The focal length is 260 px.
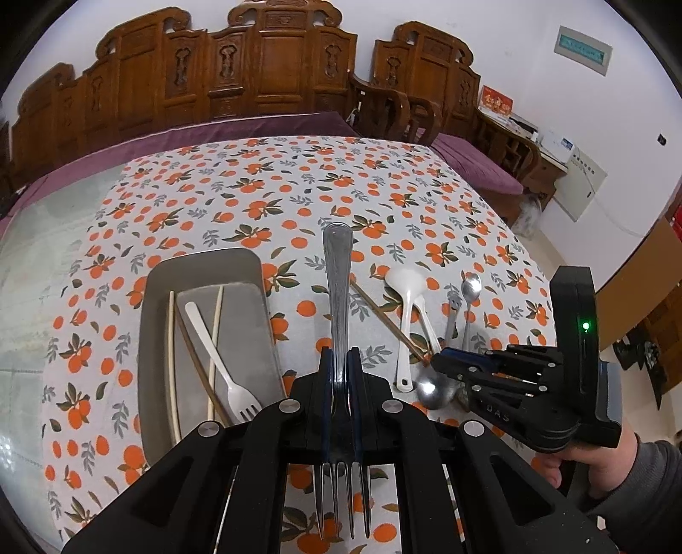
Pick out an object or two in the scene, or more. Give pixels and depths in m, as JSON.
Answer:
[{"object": "grey tray", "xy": [147, 341], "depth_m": 0.185}, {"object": "tablecloth", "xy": [298, 187], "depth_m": 0.424}, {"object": "white fork", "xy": [238, 394], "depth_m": 0.212}, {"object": "steel fork", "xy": [338, 290], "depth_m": 0.141}]

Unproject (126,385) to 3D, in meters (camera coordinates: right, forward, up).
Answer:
(-0.220, 0.188, -0.098)

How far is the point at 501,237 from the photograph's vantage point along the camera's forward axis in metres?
0.455

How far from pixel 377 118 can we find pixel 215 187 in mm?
696

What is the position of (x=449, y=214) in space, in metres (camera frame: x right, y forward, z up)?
(0.209, 0.459, 0.146)

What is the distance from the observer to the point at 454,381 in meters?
0.256

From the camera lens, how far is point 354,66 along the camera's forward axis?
36.19 inches

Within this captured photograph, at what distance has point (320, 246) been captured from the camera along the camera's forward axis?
344mm

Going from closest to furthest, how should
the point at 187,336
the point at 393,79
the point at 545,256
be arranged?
the point at 187,336, the point at 393,79, the point at 545,256

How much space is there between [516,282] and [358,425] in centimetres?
43.1

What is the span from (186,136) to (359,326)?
1034 millimetres

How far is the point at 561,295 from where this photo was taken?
0.346 feet

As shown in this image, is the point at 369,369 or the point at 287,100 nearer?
the point at 369,369

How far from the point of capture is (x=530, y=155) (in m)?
0.916

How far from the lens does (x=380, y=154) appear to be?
0.575 m

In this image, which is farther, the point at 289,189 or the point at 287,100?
the point at 287,100

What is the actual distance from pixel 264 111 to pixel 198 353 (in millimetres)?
1165

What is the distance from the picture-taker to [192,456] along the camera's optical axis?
0.052 metres
